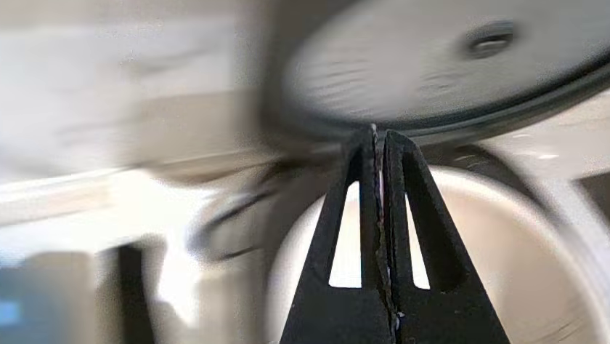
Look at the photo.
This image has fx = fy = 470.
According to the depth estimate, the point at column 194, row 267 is 50.7 cm from the camera.
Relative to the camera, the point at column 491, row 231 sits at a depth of 43.7 cm.
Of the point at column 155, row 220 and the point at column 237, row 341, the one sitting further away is the point at column 155, row 220.
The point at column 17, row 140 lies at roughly 43.7 cm from the camera.
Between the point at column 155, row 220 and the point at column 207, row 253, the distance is 7.6 cm.
